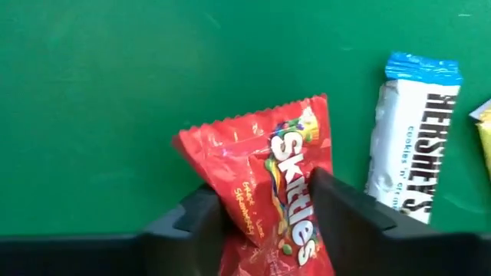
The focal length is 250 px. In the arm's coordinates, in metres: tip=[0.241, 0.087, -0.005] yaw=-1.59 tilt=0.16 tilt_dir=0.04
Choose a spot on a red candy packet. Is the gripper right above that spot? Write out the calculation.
Red candy packet: pixel (255, 152)
Spot straight below the gripper: (273, 180)
Offset right in the image ≈ -0.008 m
Offset up in the image ≈ 0.018 m
Image right, in the arm's axes = (cos(yaw), sin(yaw)) = (cos(-1.59), sin(-1.59)) = (-0.019, -1.000)
Image up, in the arm's axes = (-sin(yaw), cos(yaw)) = (1.000, -0.019)
Move = offset right × image right + offset up × image up = -0.008 × (-0.019, -1.000) + 0.018 × (1.000, -0.019) = (0.018, 0.008) m
Target = tip + move = (0.241, 0.087) + (0.018, 0.008) = (0.259, 0.095) m
Length of the move = √(0.018² + 0.008²) = 0.01970 m
Lined up (within 0.02 m)? 0.01970 < 0.02, so yes
